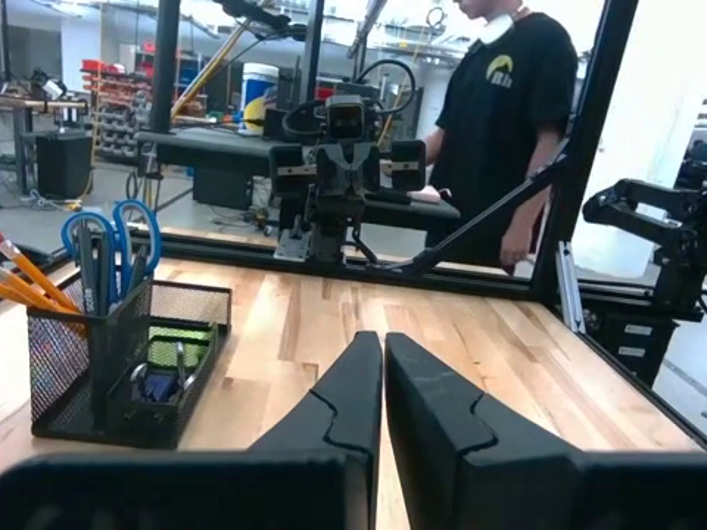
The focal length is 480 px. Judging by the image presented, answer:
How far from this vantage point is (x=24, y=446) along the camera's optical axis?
0.330 metres

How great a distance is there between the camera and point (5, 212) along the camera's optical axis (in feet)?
11.067

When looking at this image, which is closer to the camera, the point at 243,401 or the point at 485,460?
the point at 485,460

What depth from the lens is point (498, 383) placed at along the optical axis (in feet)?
1.694

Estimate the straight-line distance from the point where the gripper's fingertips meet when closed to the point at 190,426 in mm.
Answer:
336

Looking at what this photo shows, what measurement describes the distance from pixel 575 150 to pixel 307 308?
18.40 inches

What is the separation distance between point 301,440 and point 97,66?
4.825m

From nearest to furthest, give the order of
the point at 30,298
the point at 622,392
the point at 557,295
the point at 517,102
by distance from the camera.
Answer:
the point at 30,298 → the point at 622,392 → the point at 557,295 → the point at 517,102

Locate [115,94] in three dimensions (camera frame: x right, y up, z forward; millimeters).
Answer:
(-2052, 1465, 4038)

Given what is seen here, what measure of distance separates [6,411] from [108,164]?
4.492 m

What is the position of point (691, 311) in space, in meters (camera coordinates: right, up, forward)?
(0.513, -0.071, 0.732)

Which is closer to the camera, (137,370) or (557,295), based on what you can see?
(137,370)

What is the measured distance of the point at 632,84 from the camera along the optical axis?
10.349 ft

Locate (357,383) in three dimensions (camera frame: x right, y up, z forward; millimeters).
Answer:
(1, -19, 77)

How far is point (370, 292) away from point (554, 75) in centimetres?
65.5

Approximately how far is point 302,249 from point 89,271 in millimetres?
436

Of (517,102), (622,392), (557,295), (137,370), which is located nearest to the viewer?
(137,370)

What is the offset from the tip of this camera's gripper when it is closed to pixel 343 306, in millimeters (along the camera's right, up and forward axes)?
(-20, -36, 532)

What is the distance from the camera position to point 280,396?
1.452 feet

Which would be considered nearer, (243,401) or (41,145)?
(243,401)

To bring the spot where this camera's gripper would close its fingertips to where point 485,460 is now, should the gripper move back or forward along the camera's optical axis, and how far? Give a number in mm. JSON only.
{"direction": "back", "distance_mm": 54}

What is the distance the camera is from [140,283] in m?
0.395

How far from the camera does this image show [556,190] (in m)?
0.750

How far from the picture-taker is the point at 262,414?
41.4 centimetres

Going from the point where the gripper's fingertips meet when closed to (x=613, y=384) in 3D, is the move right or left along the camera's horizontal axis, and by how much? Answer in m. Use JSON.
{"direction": "right", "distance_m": 0.293}

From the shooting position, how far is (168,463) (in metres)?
0.034

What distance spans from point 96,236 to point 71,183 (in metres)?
4.013
